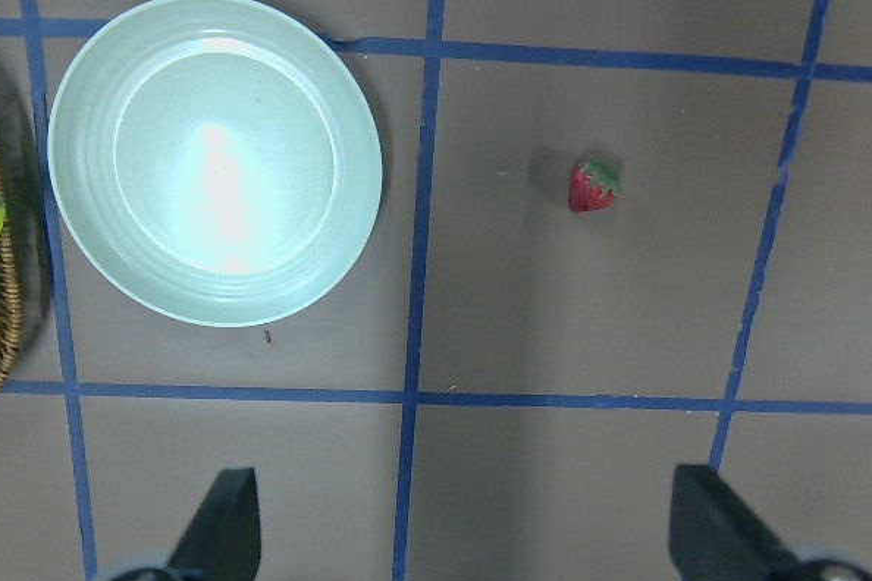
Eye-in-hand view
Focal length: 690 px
Along the gripper's pointing direction, the plate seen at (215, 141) lies ahead of the fingertips by 284 millimeters.
In the left-right direction, the plate is displaced from the claw by 140 millimeters left.
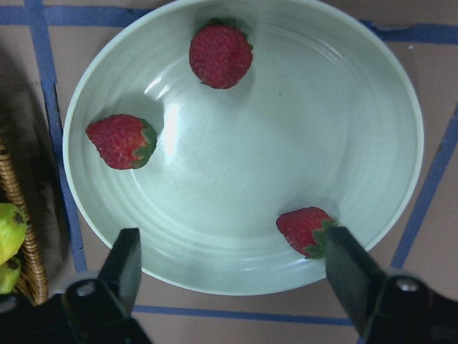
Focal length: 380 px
Along the gripper's pointing direction, the plate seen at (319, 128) lies ahead of the fingertips by 67 millimeters.
In the left-right direction, the plate is displaced from the claw by 52 millimeters right.
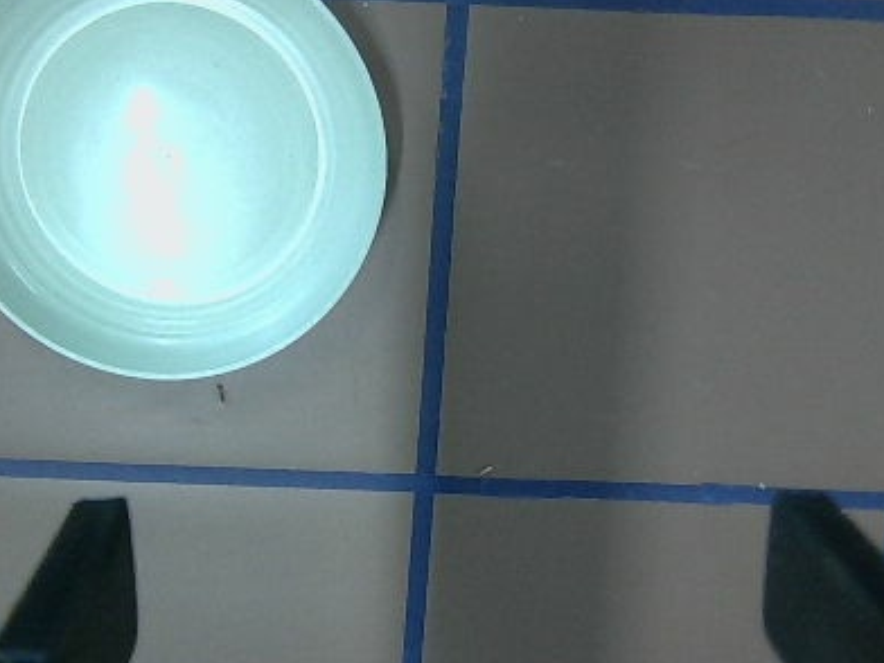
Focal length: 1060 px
Along the gripper's pointing direction, the plate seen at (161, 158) lies ahead of the fingertips by 322 millimeters.
In the left-right direction, the plate is displaced from the claw by 113 millimeters left.
